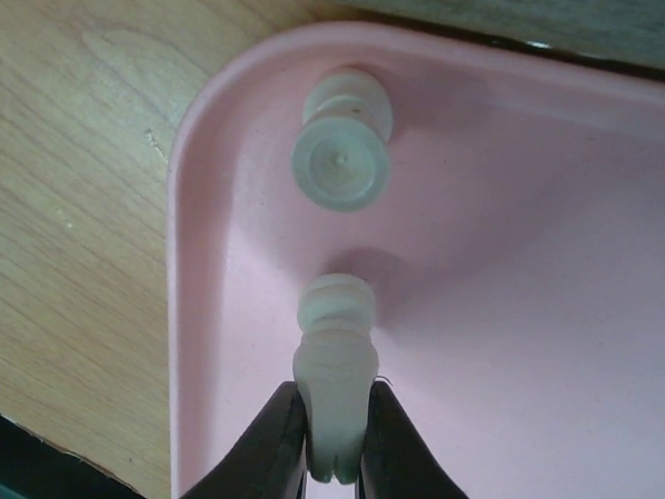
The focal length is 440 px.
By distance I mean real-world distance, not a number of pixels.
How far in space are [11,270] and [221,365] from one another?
0.06m

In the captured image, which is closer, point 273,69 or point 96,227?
point 273,69

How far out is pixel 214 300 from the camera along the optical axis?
0.11 metres

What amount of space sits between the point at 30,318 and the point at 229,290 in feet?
0.21

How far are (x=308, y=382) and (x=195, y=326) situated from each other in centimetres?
3.7

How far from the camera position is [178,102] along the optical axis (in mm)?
89

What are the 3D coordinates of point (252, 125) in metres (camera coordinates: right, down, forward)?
(-0.015, -0.024, 0.085)

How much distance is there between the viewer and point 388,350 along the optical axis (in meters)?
0.11

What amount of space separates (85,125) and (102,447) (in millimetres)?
111

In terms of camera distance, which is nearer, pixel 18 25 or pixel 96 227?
pixel 18 25

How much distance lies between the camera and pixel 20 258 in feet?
0.37

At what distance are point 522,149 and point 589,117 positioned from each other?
13 mm

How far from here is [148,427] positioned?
5.47 inches

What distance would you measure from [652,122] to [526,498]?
0.12 m

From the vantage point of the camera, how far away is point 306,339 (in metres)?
0.09

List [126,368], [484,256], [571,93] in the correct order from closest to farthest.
1. [571,93]
2. [484,256]
3. [126,368]

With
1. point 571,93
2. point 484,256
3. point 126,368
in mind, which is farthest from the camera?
point 126,368

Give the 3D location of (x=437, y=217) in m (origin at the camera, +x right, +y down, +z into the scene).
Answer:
(0.022, -0.007, 0.093)

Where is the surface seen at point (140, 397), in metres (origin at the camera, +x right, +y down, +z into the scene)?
(-0.059, 0.046, 0.133)

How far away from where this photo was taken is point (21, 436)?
0.16 metres

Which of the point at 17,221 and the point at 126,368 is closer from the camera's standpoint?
the point at 17,221

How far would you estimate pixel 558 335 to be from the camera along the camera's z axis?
10.5cm

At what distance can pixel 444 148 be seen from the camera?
86mm
